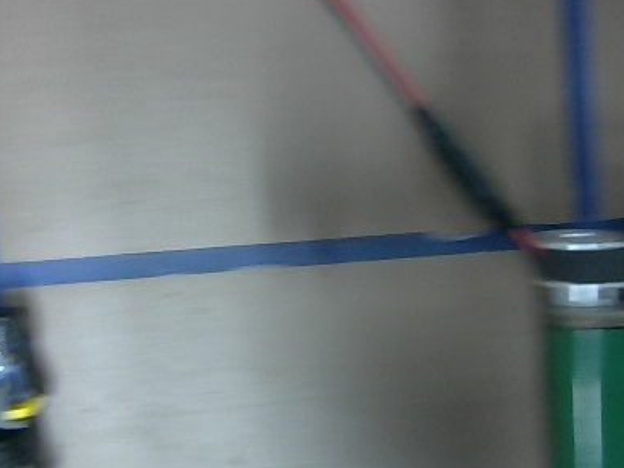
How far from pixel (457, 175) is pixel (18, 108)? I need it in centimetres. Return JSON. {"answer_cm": 16.3}
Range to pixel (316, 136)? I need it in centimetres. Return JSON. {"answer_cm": 27.7}
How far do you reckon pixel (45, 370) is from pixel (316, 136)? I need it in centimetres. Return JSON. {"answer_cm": 13.8}
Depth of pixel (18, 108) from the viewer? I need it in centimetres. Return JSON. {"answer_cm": 27.5}
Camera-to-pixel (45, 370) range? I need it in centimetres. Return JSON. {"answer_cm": 29.1}
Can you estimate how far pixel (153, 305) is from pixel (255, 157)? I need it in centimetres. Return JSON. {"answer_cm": 6.9}
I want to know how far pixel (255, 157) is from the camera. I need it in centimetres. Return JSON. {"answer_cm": 27.8}
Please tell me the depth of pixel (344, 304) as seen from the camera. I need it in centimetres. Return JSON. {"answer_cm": 28.9}
